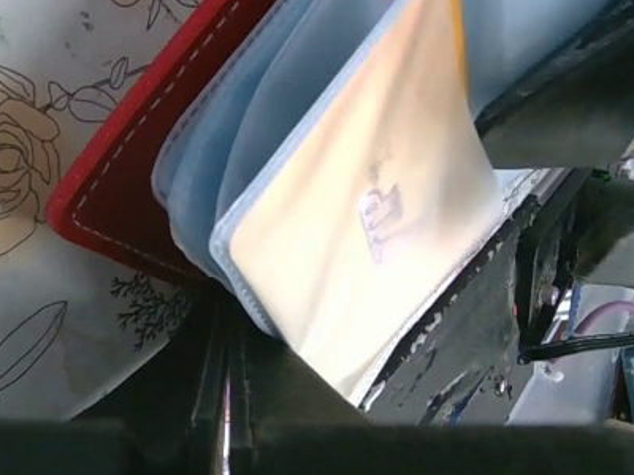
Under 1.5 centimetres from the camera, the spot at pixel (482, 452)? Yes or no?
no
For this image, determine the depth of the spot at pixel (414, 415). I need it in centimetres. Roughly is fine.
Its depth is about 27 centimetres.
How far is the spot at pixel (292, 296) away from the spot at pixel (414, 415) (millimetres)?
Just about 183 millimetres.
